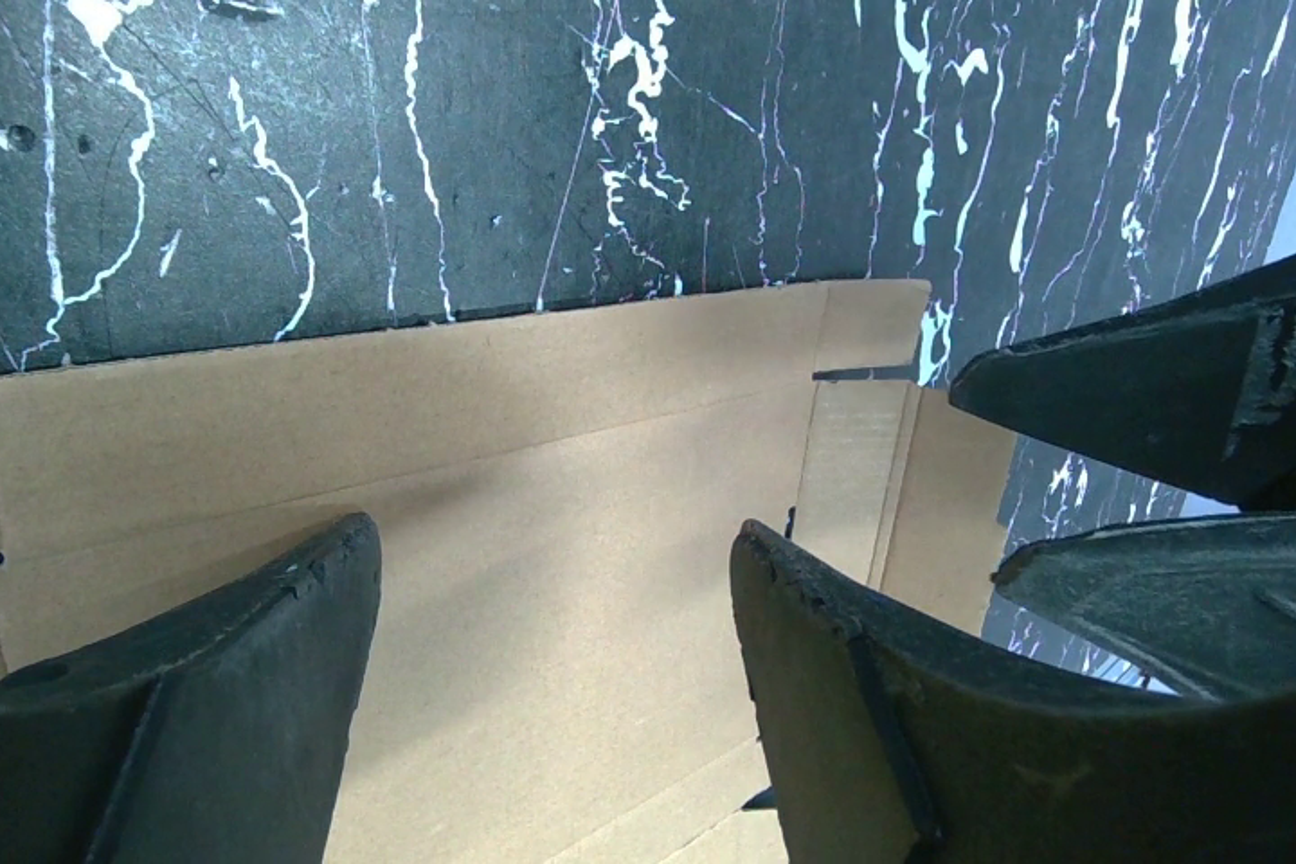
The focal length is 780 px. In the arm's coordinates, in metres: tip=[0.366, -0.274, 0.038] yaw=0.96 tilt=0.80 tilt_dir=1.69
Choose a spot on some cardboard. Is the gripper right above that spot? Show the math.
Cardboard: pixel (557, 449)
Spot straight below the gripper: (486, 491)
Error right in the picture ≈ 0.018 m
Error up in the picture ≈ 0.005 m
Picture right, in the arm's axes = (cos(yaw), sin(yaw)) = (cos(0.96), sin(0.96)) = (0.574, 0.819)
Picture up, in the arm's axes = (-sin(yaw), cos(yaw)) = (-0.819, 0.574)
Move = error right · picture right + error up · picture up = 0.018 · (0.574, 0.819) + 0.005 · (-0.819, 0.574) = (0.006, 0.018) m
New position = tip + move = (0.366, -0.274) + (0.006, 0.018) = (0.372, -0.256) m
Length of the move = √(0.006² + 0.018²) = 0.019 m
Lined up (within 0.02 m)? 0.019 < 0.02, so yes
